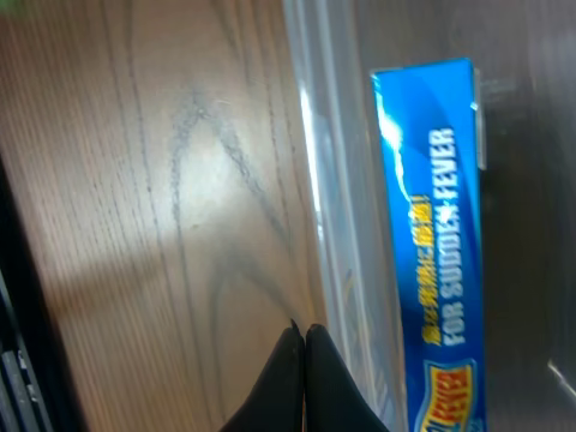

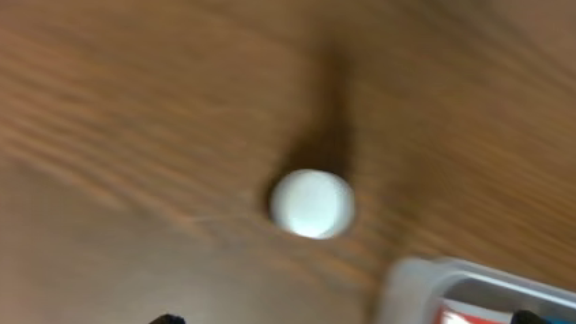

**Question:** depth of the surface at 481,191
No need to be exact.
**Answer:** 306 mm

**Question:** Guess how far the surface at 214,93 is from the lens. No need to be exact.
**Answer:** 309 mm

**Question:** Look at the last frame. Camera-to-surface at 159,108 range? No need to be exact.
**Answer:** 307 mm

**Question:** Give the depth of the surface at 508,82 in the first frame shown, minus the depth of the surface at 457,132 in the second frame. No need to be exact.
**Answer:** -125 mm

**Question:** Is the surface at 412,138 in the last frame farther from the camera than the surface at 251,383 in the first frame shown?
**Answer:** yes

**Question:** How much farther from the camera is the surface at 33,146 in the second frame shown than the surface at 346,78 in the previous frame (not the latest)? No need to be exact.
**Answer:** 97 mm

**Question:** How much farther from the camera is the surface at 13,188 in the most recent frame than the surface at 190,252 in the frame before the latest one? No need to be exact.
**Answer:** 48 mm

